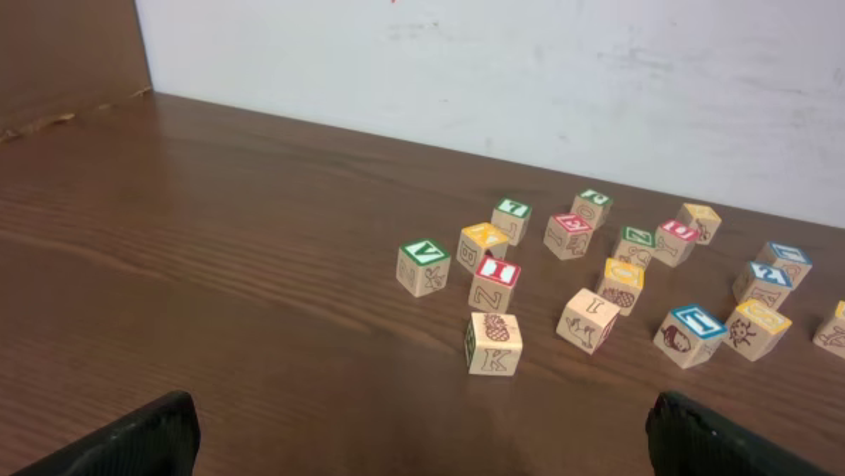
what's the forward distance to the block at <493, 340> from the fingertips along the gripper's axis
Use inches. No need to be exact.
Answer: 6
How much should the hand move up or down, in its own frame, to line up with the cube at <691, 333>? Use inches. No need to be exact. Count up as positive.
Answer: -5
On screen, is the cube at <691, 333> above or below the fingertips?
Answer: Above.
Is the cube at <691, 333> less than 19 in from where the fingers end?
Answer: Yes.
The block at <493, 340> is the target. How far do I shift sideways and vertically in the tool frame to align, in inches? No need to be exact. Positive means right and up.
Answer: [+2, -4]
